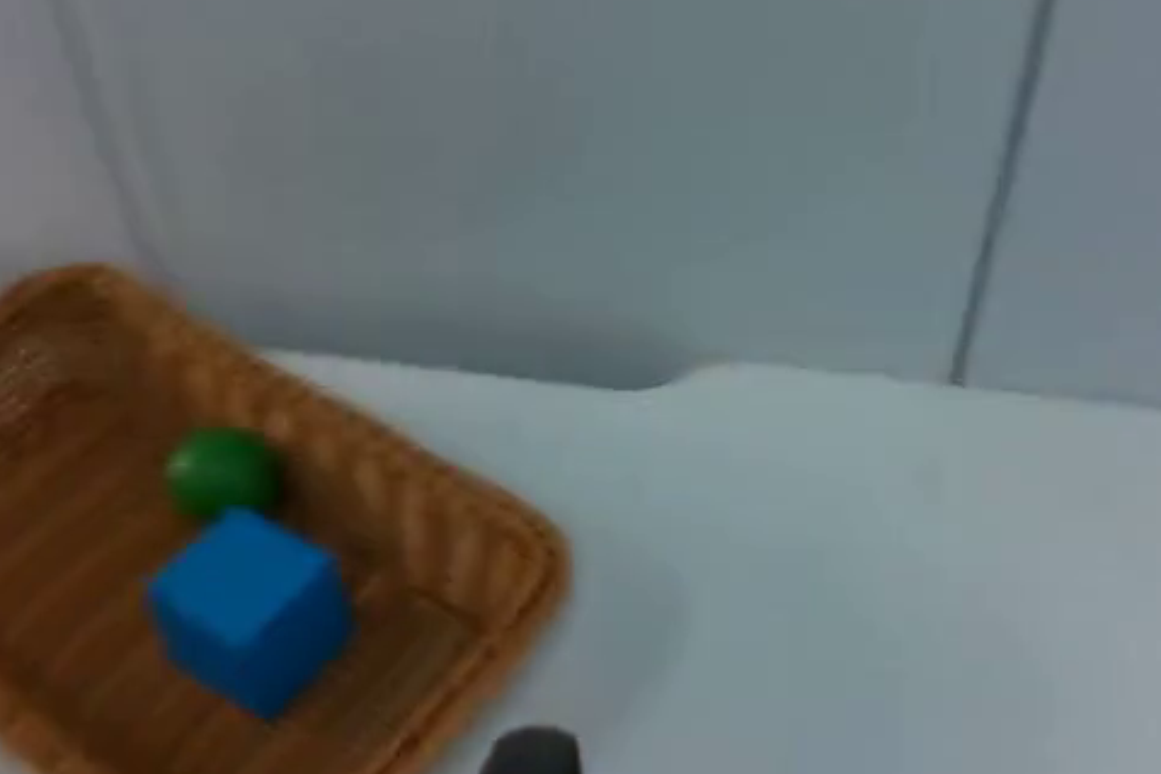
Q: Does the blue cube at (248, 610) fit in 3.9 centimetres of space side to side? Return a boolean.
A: False
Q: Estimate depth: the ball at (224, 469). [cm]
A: About 61.2 centimetres from the camera.
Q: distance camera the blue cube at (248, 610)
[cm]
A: I'd estimate 54.3 centimetres.
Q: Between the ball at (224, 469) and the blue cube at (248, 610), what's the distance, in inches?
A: The distance is about 3.5 inches.
